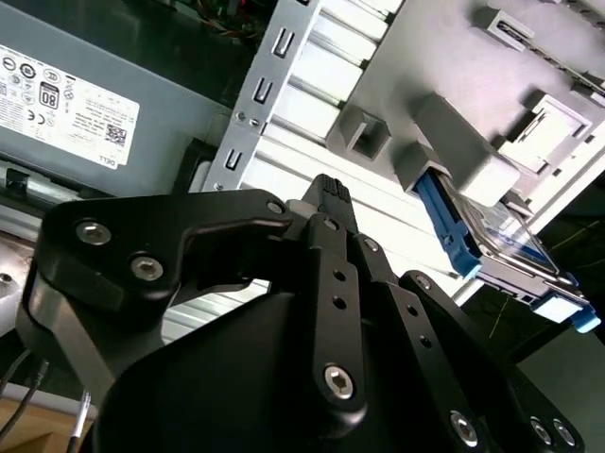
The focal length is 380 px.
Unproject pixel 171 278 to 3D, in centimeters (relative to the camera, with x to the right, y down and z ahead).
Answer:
(-2.5, 1.1, 7.3)

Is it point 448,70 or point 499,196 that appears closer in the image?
point 499,196

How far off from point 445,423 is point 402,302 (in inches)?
1.39

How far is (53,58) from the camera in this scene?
174 mm

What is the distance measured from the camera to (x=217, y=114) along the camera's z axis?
7.42 inches

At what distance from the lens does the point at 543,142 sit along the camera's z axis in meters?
0.339

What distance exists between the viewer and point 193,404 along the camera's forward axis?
5.7 centimetres

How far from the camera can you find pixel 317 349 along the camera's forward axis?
0.068 meters

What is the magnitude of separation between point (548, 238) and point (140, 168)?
1.593m

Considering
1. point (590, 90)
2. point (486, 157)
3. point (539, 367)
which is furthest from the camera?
point (539, 367)

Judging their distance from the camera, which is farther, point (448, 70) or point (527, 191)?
point (527, 191)

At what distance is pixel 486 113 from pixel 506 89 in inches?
0.97

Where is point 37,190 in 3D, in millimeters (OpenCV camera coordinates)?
(-145, -19, 203)

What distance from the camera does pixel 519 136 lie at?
0.339 meters

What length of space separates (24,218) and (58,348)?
1.411ft

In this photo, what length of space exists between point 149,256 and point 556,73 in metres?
0.371

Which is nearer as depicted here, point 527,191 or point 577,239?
point 527,191

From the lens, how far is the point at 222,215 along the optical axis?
9.9 cm

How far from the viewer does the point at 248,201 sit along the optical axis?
0.365 ft

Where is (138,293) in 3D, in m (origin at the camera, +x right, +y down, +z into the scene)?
(-0.029, 0.012, 0.067)

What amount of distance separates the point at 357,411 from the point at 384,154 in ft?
1.073

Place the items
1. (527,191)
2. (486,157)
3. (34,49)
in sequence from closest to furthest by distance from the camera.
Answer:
(34,49) < (486,157) < (527,191)

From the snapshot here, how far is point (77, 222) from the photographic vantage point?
74 mm
